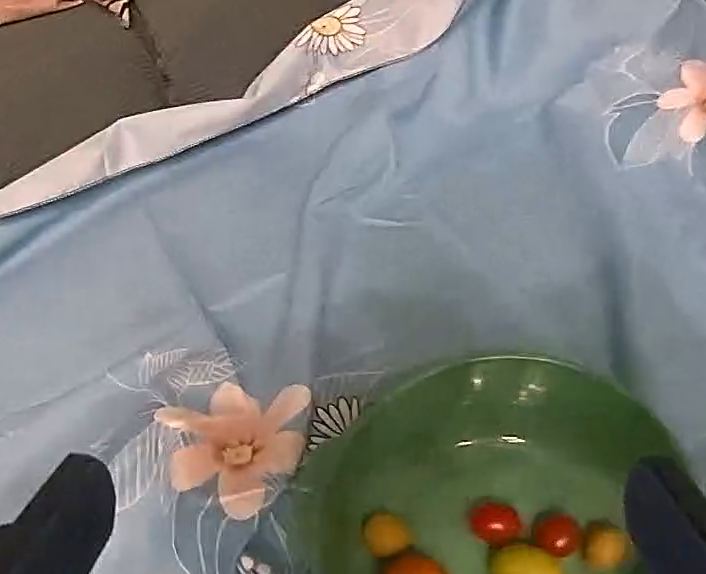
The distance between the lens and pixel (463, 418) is 360 mm.
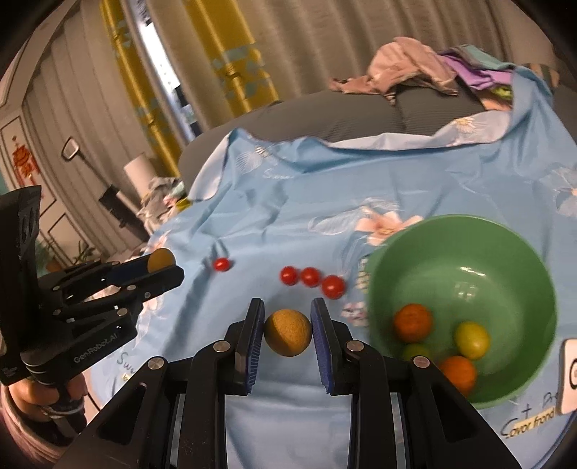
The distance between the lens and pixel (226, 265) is 395 mm.
